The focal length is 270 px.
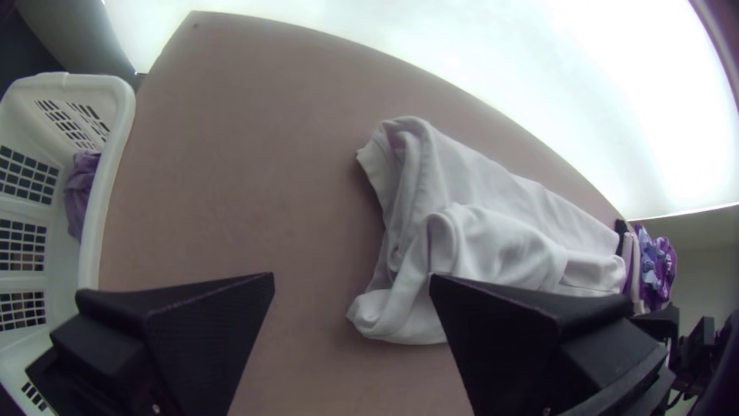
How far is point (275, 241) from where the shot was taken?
209 mm

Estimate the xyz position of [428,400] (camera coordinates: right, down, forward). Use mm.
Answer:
(85, 205, 230)

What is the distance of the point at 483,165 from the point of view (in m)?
0.237

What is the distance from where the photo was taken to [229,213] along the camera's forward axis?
0.660 ft

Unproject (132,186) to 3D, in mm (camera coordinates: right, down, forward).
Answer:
(-195, -23, 178)

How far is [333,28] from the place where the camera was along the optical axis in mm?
267

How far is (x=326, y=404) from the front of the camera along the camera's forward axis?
203 millimetres

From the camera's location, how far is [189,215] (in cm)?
19.2

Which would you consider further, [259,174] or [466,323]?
[259,174]

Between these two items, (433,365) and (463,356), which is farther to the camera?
(433,365)

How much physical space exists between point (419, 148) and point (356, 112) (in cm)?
7.8

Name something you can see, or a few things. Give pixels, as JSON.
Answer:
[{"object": "white plastic basket", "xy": [101, 179]}]

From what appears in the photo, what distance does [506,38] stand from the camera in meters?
0.281

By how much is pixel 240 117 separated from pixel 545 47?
16.89 inches

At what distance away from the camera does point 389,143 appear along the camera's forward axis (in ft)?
0.701

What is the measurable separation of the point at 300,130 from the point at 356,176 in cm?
6.5

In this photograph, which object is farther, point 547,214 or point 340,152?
point 547,214

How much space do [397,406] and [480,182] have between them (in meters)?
0.241
